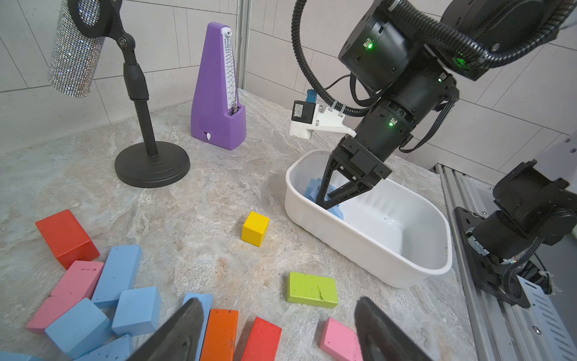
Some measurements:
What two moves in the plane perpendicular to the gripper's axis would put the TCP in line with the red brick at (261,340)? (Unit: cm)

1.7 centimetres to the left, 11.8 centimetres down.

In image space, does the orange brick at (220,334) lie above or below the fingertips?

Below.

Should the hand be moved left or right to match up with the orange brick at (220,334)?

Left.

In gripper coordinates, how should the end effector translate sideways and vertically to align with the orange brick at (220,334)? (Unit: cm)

5.6 centimetres to the left, 10.9 centimetres down.

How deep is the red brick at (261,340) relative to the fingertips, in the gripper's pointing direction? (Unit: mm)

48 millimetres.

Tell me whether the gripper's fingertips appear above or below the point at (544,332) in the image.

Above.

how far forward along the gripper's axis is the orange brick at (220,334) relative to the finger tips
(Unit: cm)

4.8 centimetres.

